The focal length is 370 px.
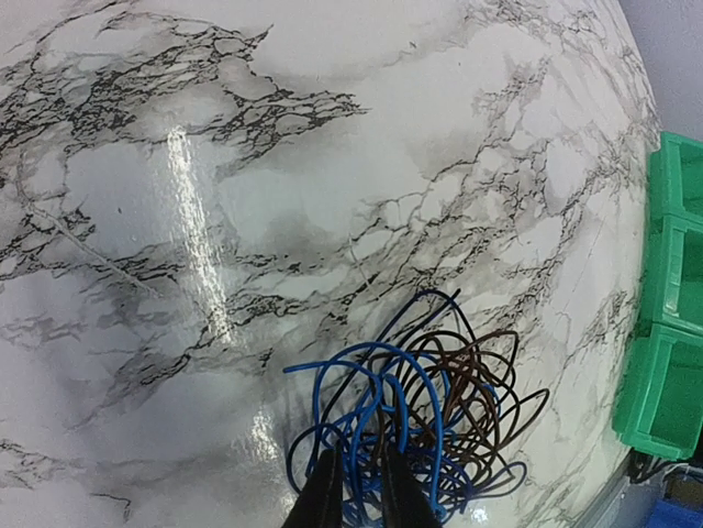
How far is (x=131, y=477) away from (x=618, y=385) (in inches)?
15.46

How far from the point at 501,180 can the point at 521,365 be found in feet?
0.366

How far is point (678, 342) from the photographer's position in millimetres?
270

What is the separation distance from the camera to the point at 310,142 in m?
0.144

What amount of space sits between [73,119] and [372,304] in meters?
0.142

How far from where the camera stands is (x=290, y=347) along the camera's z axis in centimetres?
14.0

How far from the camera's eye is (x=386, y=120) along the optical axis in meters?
0.161

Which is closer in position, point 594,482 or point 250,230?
point 250,230

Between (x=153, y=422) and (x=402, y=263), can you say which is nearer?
(x=153, y=422)

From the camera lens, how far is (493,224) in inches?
7.68

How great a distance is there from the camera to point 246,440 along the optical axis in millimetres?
130

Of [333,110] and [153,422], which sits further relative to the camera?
[333,110]

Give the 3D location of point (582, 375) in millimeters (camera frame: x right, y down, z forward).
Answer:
(179, 83, 251)

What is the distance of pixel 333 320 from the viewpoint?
0.149m

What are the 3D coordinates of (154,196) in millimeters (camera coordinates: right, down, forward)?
(-72, -26, 115)

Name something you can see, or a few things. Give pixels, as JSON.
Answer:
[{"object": "cables", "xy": [439, 406]}]

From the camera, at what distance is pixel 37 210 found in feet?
0.309

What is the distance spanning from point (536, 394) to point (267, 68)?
242mm
